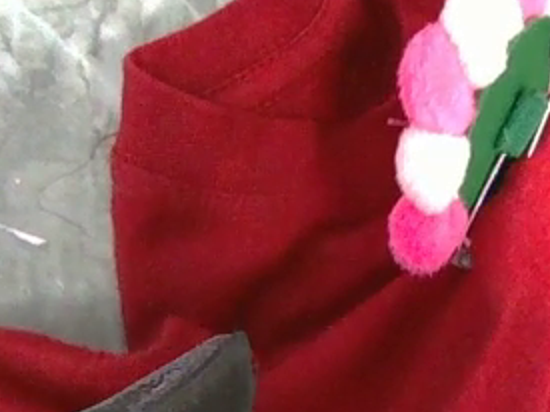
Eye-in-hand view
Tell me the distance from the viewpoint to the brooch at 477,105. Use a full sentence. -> Along the camera's viewing axis, the brooch at 477,105 is 0.154 m out.
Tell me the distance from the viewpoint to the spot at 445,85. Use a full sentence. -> Along the camera's viewing axis, the spot at 445,85 is 0.147 m out.
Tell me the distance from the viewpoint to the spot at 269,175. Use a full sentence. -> Along the camera's viewing axis, the spot at 269,175 is 0.210 m out.
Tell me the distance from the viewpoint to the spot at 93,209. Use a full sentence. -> Along the camera's viewing axis, the spot at 93,209 is 0.210 m out.
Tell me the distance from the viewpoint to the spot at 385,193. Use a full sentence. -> Along the camera's viewing axis, the spot at 385,193 is 0.217 m out.
